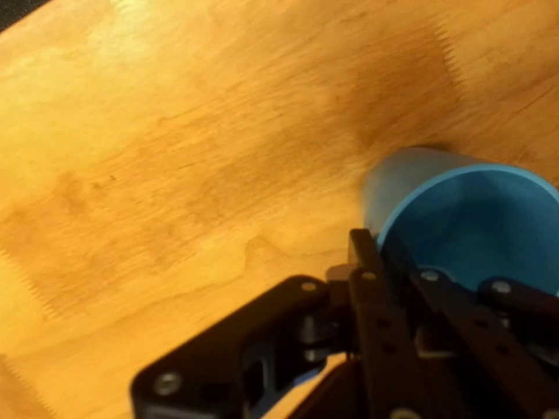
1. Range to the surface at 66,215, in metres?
0.249 metres.
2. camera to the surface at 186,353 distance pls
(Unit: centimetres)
9.4 centimetres.
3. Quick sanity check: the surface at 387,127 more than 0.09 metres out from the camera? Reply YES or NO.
YES.
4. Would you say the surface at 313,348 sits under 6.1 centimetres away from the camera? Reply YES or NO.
NO.
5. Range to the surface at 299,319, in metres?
0.111 metres.
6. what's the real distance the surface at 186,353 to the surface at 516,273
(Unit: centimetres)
15.3 centimetres.
